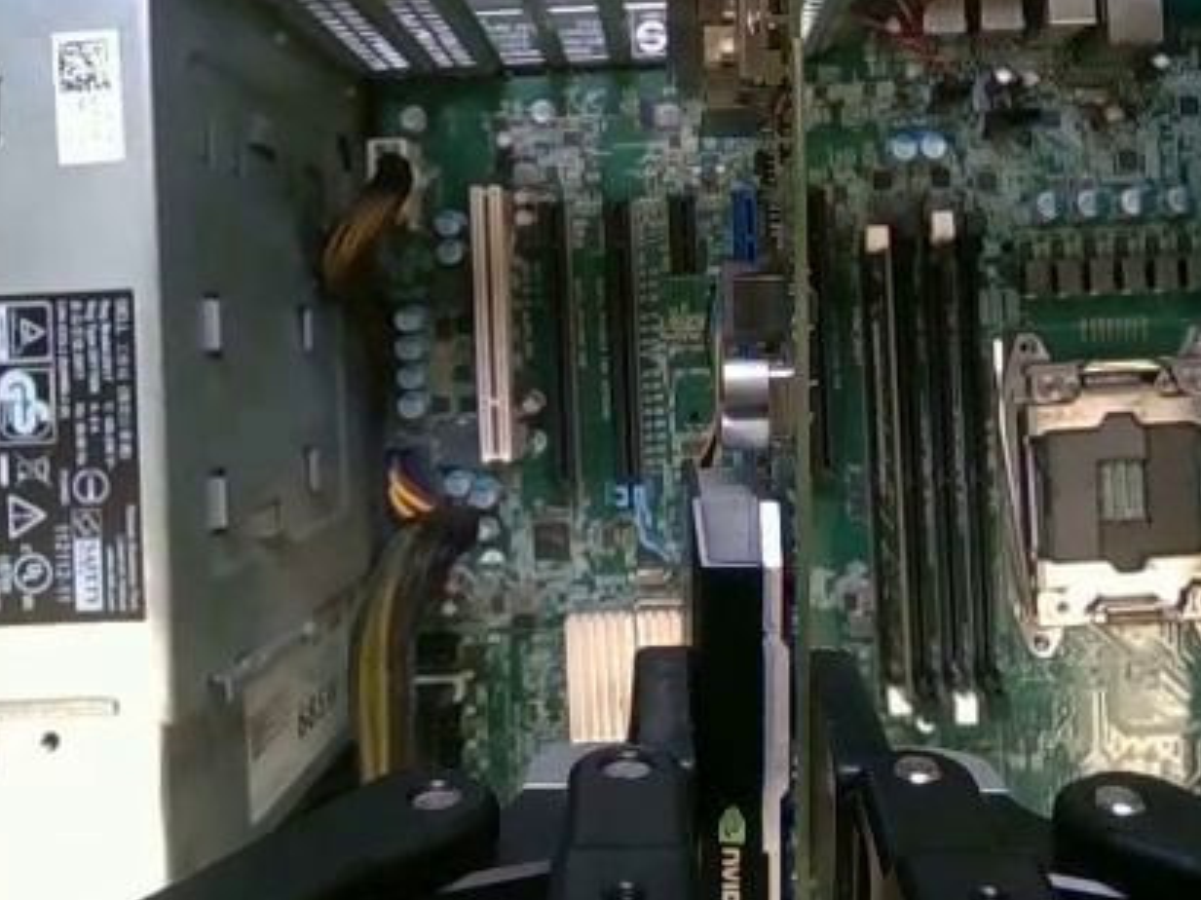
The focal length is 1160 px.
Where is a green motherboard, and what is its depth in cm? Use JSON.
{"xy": [1103, 173], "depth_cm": 36.7}
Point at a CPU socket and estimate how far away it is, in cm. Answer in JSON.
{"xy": [1120, 448], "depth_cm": 36.4}
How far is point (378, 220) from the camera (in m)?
0.302
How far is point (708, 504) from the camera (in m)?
0.152
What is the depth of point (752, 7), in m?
0.159
